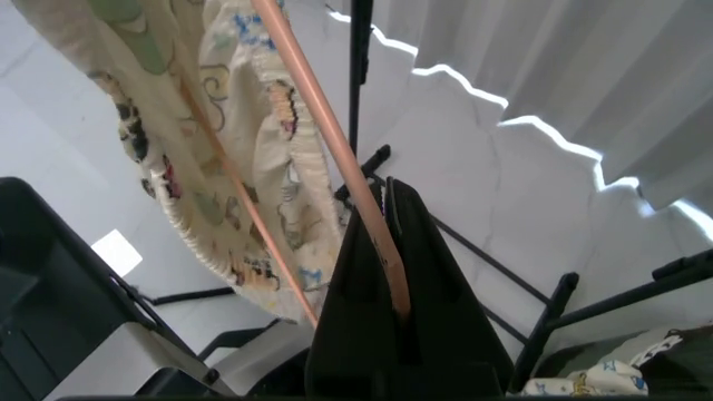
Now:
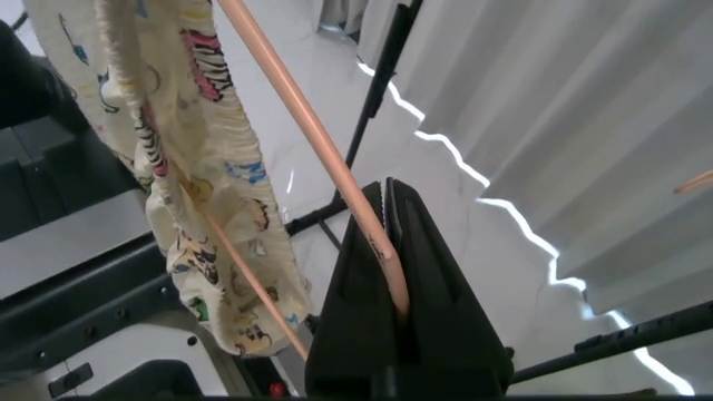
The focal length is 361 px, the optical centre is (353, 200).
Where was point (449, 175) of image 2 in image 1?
[461, 104]
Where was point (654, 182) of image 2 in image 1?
[704, 49]
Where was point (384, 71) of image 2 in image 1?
[360, 30]
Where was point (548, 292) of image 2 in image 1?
[599, 200]
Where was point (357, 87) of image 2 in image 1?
[336, 41]
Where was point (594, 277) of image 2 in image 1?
[648, 172]
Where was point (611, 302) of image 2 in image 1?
[673, 193]
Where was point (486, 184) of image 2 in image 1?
[504, 104]
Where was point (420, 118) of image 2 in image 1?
[413, 53]
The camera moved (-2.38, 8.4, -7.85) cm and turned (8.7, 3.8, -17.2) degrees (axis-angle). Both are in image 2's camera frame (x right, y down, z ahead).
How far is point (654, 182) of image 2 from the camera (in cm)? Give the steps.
Same point in image 1: (704, 49)
Lens distortion: small
Corrected for the turn = (704, 49) rotated by (-8.7, -3.8, 17.2) degrees = (670, 212)
Disparity in y = 212 − 182 = 30 px
Pixels from centre = 212 − 200 = 12 px
Depth = (focal length × move down − pixels from centre × move ahead) ÷ disparity = (361 × 8.4 − 12 × (-7.85)) ÷ 30 = (3032.4 − (-94.2)) ÷ 30 = 3126.6 ÷ 30 = 104.2 cm
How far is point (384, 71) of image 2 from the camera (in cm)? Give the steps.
Same point in image 1: (360, 30)
Lens distortion: small
Corrected for the turn = (360, 30) rotated by (-8.7, -3.8, 17.2) degrees = (376, 98)
Disparity in y = 98 − 71 = 27 px
Pixels from centre = 98 − 200 = -102 px
Depth = (focal length × move down − pixels from centre × move ahead) ÷ disparity = (361 × 8.4 − (-102) × (-7.85)) ÷ 27 = (3032.4 − 800.7) ÷ 27 = 2231.7 ÷ 27 = 82.7 cm
